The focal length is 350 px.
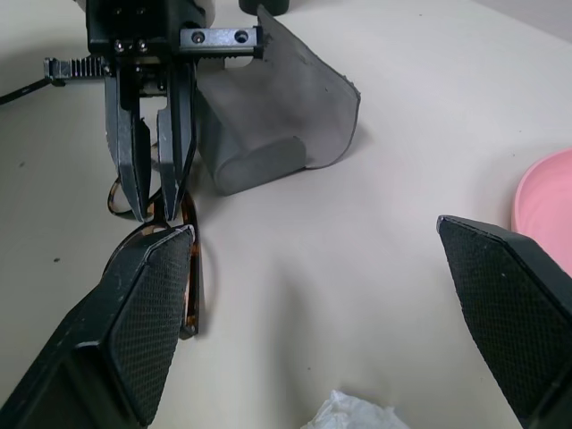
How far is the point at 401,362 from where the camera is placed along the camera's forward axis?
0.488 ft

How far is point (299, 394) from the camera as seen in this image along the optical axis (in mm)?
140

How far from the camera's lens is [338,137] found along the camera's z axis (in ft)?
0.714

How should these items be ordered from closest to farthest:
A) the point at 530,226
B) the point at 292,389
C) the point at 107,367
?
the point at 107,367, the point at 292,389, the point at 530,226

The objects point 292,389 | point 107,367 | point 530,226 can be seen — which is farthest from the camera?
point 530,226

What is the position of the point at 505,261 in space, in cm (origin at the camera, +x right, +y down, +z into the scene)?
(4.6, 1.0, 7.1)

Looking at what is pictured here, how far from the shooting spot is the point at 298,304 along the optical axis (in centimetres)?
16.5

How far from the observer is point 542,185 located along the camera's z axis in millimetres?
206

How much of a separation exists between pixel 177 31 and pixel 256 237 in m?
0.105

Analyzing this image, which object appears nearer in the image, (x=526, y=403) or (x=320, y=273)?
(x=526, y=403)

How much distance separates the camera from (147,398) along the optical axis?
2.67 inches

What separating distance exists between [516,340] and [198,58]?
0.518 feet

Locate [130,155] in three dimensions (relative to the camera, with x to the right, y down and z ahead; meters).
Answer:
(-0.069, -0.026, 0.160)

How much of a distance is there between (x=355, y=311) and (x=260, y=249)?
56mm

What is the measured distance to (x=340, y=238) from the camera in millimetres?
190

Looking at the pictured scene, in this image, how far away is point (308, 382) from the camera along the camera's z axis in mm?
143

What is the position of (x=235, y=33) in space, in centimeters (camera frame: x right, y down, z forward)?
(-2.1, -8.0, 15.6)

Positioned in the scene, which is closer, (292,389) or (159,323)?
(159,323)

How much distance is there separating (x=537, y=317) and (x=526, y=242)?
1.6 cm

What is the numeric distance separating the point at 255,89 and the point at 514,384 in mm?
211

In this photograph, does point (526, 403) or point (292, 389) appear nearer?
point (526, 403)

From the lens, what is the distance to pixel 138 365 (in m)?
0.065
